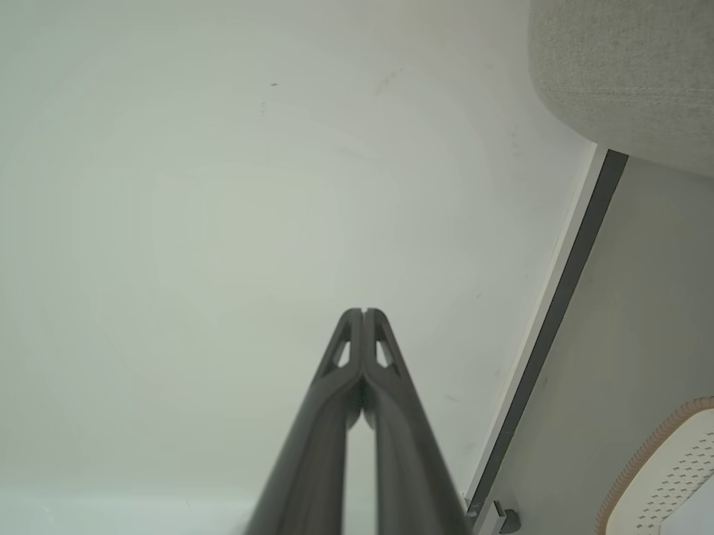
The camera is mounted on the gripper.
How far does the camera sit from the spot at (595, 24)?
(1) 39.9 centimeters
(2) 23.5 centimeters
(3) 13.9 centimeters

2

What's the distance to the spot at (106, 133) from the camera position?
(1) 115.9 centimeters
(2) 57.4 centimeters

2

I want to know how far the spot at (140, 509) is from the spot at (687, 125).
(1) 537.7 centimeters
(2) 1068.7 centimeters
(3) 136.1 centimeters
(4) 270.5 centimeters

3

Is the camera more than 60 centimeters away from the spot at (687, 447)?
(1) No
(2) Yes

1

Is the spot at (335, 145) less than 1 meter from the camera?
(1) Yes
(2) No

1

